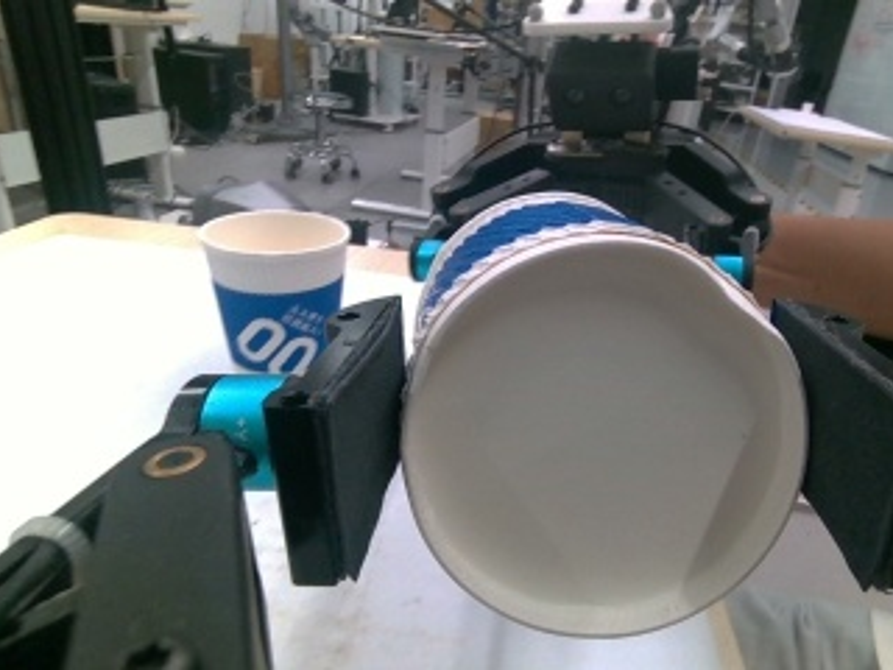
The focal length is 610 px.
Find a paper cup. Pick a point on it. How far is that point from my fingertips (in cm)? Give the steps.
Where the fingertips would meet: pixel (582, 374), depth ≈ 11.4 cm
Paper cup: pixel (606, 411), depth ≈ 9.1 cm
Ahead = object depth - fingertip depth = 9.1 - 11.4 = -2.3 cm
Right of the fingertips ≈ 0.2 cm
Down from the fingertips ≈ 0.4 cm
Straight-line distance = √(ahead² + right² + down²) = √((-2.3)² + 0.2² + 0.4²) = 2.3 cm
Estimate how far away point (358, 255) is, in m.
0.576
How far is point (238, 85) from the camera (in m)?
3.985
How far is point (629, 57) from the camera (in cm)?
22.1
